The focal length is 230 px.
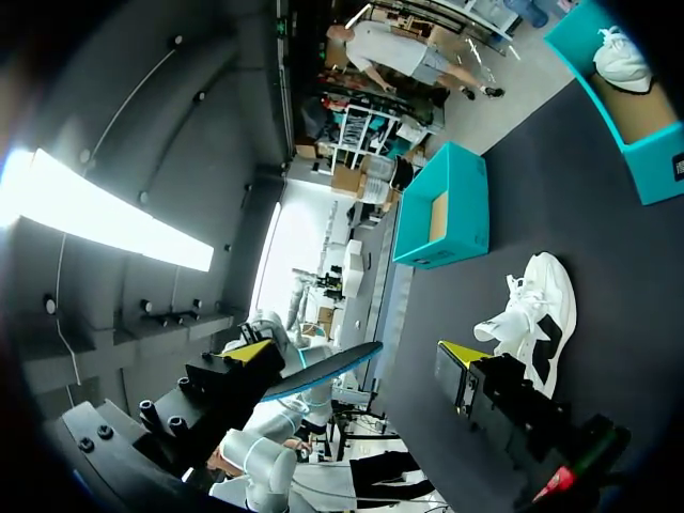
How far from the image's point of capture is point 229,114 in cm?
268.3

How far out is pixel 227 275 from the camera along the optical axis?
437.9cm

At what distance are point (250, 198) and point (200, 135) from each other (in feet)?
7.987

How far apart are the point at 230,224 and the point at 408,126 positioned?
389.5 centimetres

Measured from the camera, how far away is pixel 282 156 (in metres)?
4.581

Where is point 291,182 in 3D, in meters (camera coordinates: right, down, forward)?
(-1.509, -1.870, 4.795)

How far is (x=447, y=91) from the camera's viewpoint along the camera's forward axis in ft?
8.180

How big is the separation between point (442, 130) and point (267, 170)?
3.999 metres

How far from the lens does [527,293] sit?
0.276 metres

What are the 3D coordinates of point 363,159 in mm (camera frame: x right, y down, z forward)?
(99, -1436, 2886)

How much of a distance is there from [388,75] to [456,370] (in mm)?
4608

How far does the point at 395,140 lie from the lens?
337.1cm

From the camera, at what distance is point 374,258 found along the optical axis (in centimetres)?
181.2

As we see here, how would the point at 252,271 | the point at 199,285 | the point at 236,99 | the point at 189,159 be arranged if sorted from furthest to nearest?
the point at 252,271 → the point at 199,285 → the point at 236,99 → the point at 189,159

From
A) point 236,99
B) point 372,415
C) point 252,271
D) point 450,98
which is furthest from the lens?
point 252,271

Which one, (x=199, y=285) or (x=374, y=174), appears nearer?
(x=374, y=174)

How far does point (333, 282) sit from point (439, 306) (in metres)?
1.253

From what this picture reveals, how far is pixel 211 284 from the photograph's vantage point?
3836 mm

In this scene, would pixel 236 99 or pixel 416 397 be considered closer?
pixel 416 397

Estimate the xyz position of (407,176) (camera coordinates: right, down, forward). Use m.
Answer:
(0.398, -0.676, 1.635)

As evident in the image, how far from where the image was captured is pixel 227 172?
3.434 meters

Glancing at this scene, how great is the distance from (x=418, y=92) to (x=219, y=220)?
164.37 inches
